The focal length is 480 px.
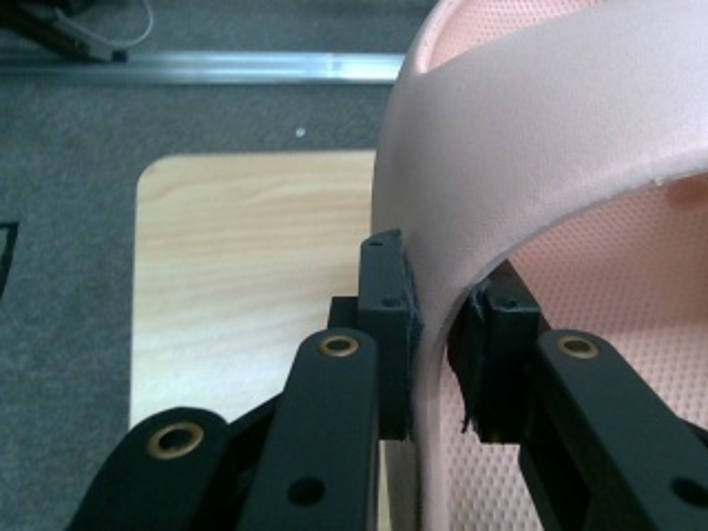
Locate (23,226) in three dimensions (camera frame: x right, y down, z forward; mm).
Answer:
(-651, -76, 976)

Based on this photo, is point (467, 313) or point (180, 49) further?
point (180, 49)

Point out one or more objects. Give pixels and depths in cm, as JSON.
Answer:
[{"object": "grey floor", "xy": [18, 167], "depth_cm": 102.1}, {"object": "desk", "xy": [242, 255], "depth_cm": 31.7}]

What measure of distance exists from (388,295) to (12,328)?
104.0 centimetres

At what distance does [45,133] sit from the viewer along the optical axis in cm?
105.6

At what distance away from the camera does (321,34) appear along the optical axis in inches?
49.36

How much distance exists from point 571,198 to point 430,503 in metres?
0.06

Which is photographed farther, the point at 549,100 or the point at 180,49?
the point at 180,49

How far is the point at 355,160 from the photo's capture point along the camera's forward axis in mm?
355

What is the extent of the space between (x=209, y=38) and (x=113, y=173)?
427 mm

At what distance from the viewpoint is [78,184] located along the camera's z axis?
102.1 centimetres

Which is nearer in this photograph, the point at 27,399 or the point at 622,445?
the point at 622,445

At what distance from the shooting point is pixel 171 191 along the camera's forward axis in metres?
0.33

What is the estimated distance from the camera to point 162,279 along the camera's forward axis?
304 millimetres

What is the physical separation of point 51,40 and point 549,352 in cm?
130.6

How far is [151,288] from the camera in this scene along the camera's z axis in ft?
0.99

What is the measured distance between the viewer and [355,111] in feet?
3.86

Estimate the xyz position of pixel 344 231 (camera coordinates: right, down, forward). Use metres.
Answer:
(-0.006, -0.024, 0.333)
